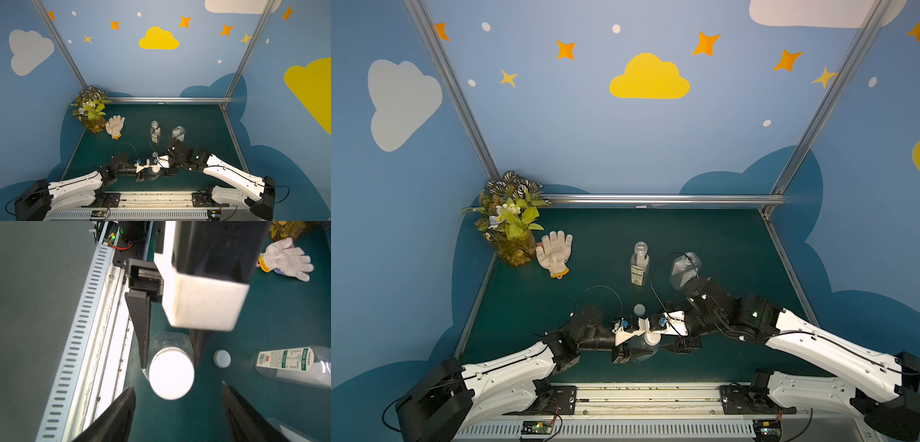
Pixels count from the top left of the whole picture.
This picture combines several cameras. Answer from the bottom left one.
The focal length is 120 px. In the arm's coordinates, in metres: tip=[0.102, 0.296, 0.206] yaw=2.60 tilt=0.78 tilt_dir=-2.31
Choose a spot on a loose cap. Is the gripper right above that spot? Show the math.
Loose cap: at (222, 358)
Where the gripper would land: (175, 393)
Offset right in the image ≈ 0.150 m
Offset up in the image ≈ 0.038 m
Image right, in the arm's axes = (cos(yaw), sin(yaw)) = (cos(2.60), sin(2.60)) = (-0.857, 0.516)
Image up, in the arm's axes = (-sin(yaw), cos(yaw)) = (-0.516, -0.857)
Move = offset right * image right + offset up * image up = 0.150 * (-0.857, 0.516) + 0.038 * (-0.516, -0.857) = (-0.148, 0.045) m
Goal = tip + move = (0.102, 0.296) + (-0.148, 0.045) = (-0.046, 0.341) m
Length of the move = sqrt((-0.148)^2 + 0.045^2) = 0.155 m
Lined up (within 0.02 m)? 0.155 >= 0.02, so no
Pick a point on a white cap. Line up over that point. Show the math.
White cap: at (171, 376)
Where the gripper would land: (175, 393)
Offset right in the image ≈ -0.004 m
Offset up in the image ≈ 0.013 m
Image right, in the arm's axes = (cos(yaw), sin(yaw)) = (cos(2.60), sin(2.60)) = (-0.857, 0.516)
Image up, in the arm's axes = (-sin(yaw), cos(yaw)) = (-0.516, -0.857)
Move = offset right * image right + offset up * image up = -0.004 * (-0.857, 0.516) + 0.013 * (-0.516, -0.857) = (-0.003, -0.013) m
Goal = tip + move = (0.102, 0.296) + (-0.003, -0.013) = (0.099, 0.283) m
Length of the move = sqrt((-0.003)^2 + (-0.013)^2) = 0.013 m
Lined up before the move (within 0.02 m)? 0.013 < 0.02, so yes
